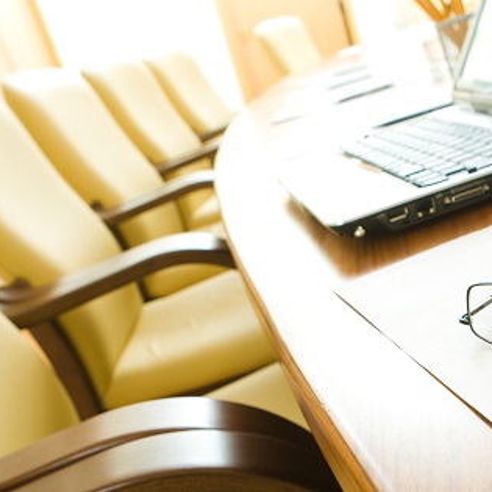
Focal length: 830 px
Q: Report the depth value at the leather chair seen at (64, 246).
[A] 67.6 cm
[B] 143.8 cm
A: [B] 143.8 cm
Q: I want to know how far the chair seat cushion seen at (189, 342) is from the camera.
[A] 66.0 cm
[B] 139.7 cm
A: [B] 139.7 cm
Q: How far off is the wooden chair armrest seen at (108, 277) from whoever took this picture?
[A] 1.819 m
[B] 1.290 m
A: [B] 1.290 m
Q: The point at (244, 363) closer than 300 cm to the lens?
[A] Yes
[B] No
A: [A] Yes
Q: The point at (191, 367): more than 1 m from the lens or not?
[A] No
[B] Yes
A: [B] Yes
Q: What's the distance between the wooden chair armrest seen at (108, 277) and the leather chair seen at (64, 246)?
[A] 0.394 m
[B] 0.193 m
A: [B] 0.193 m
